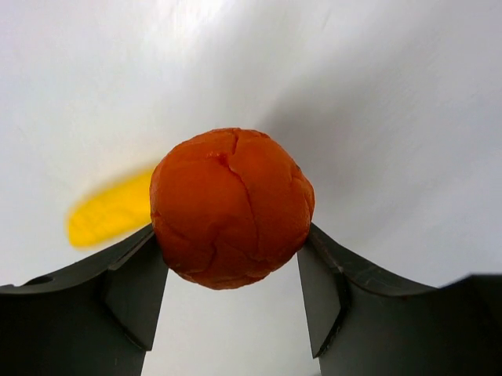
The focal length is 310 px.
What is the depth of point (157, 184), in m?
0.114
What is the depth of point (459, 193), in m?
0.262
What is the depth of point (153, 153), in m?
0.271
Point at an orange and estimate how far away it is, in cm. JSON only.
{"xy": [232, 199], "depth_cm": 10.4}
